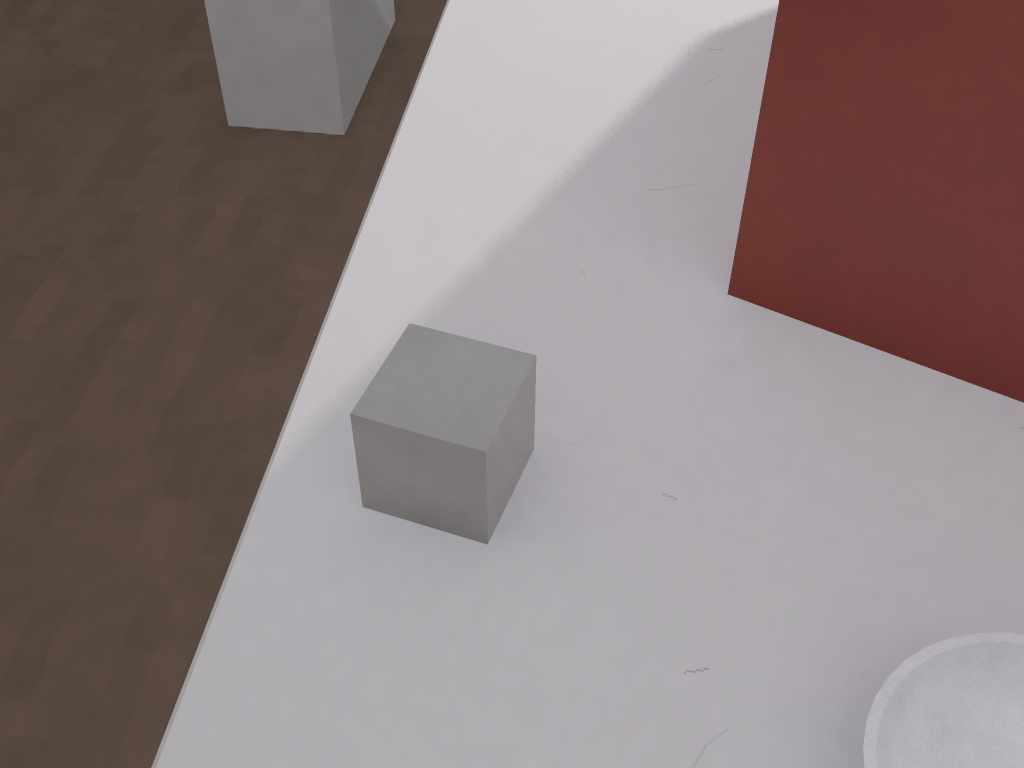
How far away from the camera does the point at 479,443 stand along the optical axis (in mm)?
327

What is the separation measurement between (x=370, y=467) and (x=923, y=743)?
0.171m

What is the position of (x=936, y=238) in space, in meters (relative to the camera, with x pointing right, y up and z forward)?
(0.138, 0.047, 0.378)

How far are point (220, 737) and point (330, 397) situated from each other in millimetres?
128

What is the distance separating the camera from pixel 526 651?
32.7 centimetres

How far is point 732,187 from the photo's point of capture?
488 millimetres

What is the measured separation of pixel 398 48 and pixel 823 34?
1938 mm

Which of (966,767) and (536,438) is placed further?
(536,438)

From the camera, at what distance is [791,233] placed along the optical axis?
16.00 inches

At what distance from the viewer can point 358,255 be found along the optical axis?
0.455 meters

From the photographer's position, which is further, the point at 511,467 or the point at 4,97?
the point at 4,97

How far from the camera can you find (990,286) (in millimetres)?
378

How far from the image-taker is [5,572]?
4.361 feet

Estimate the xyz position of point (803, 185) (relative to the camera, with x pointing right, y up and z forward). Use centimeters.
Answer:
(9.9, 6.7, 39.2)

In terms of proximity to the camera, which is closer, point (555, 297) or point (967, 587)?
point (967, 587)

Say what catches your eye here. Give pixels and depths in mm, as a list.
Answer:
- cube (445,431): 330 mm

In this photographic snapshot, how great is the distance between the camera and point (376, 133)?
6.512ft

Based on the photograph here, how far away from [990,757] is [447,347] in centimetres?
18.8
